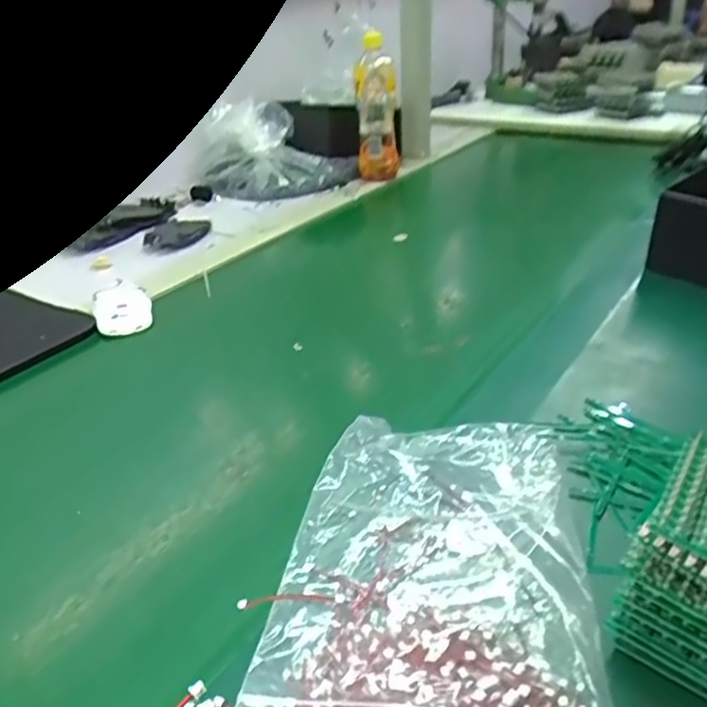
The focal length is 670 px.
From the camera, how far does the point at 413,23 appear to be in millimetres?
1131

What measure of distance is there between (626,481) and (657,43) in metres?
1.507

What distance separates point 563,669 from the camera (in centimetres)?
33.3

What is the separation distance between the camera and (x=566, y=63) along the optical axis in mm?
1658

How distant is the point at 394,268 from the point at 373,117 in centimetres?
25.3

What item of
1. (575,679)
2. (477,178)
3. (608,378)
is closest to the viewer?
(575,679)

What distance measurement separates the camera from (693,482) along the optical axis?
331mm

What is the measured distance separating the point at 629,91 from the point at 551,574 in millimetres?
1177

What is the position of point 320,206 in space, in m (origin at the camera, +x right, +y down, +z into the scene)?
(-0.052, -0.234, 1.064)

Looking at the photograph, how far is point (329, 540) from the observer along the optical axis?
407mm

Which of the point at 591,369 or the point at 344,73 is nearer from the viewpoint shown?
the point at 591,369

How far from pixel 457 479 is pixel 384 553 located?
0.258 feet

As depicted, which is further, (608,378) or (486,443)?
(608,378)

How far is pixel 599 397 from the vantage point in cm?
53.4

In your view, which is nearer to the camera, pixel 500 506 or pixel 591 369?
pixel 500 506

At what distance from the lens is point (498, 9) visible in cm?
153.2

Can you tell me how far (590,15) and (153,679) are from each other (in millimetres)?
2311

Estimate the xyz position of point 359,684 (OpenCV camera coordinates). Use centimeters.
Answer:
(0.3, 16.0, 32.4)

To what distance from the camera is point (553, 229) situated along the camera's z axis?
4.389 ft

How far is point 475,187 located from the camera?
1.611 metres

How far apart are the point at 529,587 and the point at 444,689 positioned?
9.4 centimetres

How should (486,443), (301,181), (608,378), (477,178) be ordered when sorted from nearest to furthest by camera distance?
(486,443) → (608,378) → (301,181) → (477,178)

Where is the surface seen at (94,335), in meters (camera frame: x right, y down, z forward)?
(-0.268, -0.019, 0.694)
